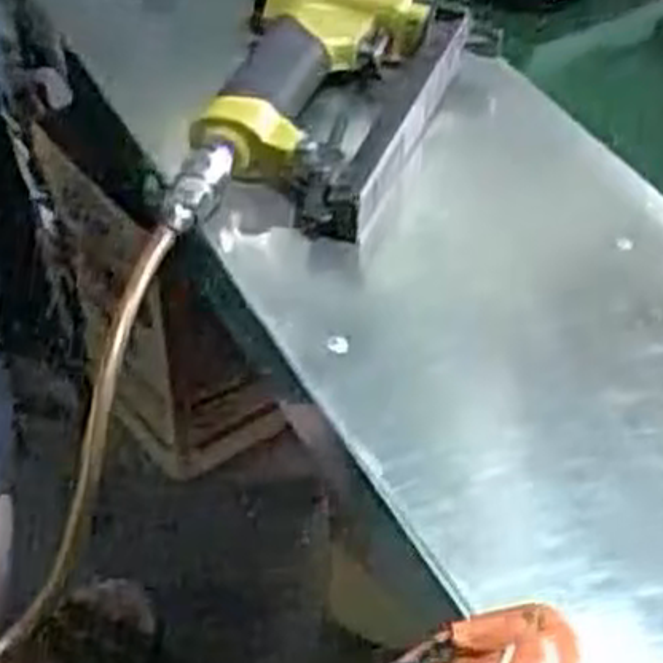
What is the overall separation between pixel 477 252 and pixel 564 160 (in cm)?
10.0

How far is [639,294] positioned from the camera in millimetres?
567

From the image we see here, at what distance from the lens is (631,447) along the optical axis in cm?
50.4

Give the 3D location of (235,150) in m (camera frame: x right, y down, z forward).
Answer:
(-0.048, -0.090, 0.625)

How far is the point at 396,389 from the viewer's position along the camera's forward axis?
534 millimetres

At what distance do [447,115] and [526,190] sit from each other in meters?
0.08

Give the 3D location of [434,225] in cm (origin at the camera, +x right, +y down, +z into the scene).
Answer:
(5.1, -5.2, 61.7)

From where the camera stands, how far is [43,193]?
31.48 inches

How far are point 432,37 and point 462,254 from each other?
0.506 ft

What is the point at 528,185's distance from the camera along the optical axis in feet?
2.11

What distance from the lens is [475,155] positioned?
2.198ft

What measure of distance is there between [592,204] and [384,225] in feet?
0.35

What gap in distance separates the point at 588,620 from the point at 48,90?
0.47m

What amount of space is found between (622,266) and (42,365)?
468 millimetres

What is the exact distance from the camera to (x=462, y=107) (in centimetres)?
70.2

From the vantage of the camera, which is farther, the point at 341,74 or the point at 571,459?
the point at 341,74

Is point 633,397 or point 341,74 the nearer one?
point 633,397

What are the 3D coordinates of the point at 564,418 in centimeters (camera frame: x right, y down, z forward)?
(9.7, 3.6, 51.6)

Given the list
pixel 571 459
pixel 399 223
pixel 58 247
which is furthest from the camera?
pixel 58 247

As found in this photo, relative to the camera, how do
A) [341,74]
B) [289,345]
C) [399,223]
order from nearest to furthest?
[289,345]
[399,223]
[341,74]

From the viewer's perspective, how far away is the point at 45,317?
2.876ft

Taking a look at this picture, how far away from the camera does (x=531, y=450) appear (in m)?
0.51
